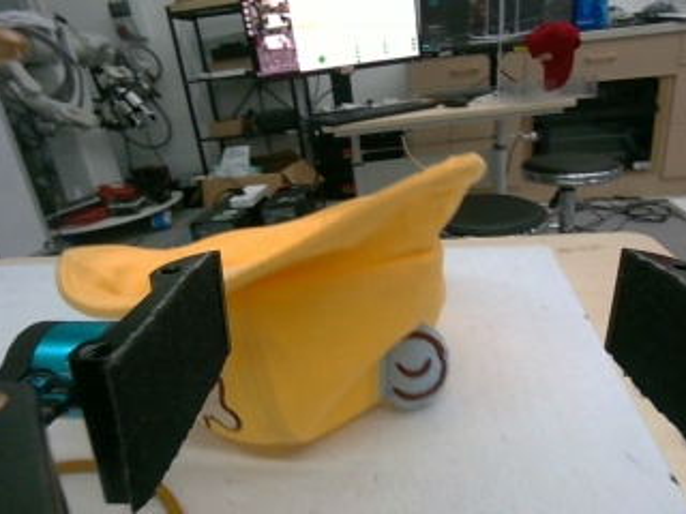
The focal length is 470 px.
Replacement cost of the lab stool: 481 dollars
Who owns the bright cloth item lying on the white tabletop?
The photo can't show that.
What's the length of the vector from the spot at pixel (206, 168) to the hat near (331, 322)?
About 325.5 centimetres
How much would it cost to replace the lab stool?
Replacing the lab stool would cost 481 dollars.
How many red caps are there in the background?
Just one.
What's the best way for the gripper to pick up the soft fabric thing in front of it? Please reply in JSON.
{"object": "yellow fabric hat", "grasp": "pinch a raised fold or the edge of the cloth", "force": "gentle", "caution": "lift slowly so the fabric doesn't slip"}
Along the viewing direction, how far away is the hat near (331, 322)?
About 19.4 centimetres
